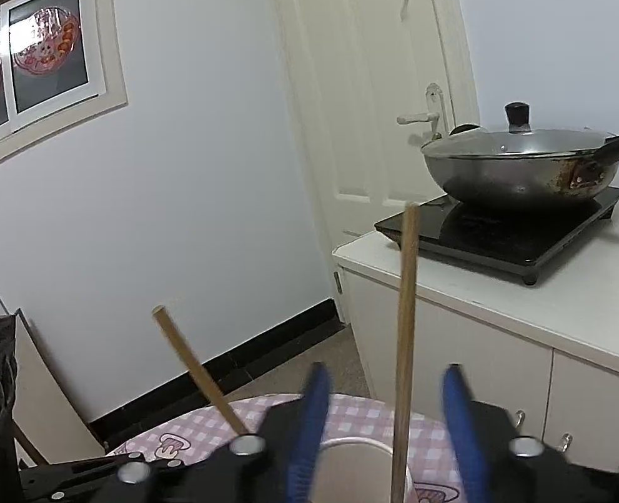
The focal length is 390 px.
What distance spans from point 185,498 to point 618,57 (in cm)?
81.9

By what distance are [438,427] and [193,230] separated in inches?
55.81

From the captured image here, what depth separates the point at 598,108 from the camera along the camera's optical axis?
0.555m

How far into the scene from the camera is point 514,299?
0.375 meters

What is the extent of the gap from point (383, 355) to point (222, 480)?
0.585 metres

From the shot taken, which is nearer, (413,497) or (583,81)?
(413,497)

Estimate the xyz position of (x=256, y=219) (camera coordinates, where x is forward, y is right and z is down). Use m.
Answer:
(1.692, -0.236, -0.140)

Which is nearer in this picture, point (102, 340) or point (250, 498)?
point (250, 498)

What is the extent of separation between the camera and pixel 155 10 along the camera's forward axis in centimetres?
129.5

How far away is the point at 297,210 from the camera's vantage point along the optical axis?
1.767m

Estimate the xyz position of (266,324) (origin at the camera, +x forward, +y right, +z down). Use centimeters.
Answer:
(181.0, -21.0, 34.1)

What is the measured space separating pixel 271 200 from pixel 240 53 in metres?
0.675

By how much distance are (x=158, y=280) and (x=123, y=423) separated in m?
0.703

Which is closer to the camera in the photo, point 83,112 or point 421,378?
point 421,378

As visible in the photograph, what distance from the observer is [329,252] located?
1783mm

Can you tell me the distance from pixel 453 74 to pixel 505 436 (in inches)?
37.44

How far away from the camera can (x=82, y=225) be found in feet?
4.467

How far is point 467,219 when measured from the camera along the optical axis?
525 millimetres

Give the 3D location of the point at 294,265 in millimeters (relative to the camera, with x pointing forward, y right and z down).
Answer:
(1820, -71, 66)

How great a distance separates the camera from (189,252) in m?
1.585

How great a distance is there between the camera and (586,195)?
0.403 meters

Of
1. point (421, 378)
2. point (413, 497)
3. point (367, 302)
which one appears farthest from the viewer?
point (367, 302)

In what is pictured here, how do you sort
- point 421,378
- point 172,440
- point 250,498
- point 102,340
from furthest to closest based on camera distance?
point 102,340
point 421,378
point 172,440
point 250,498
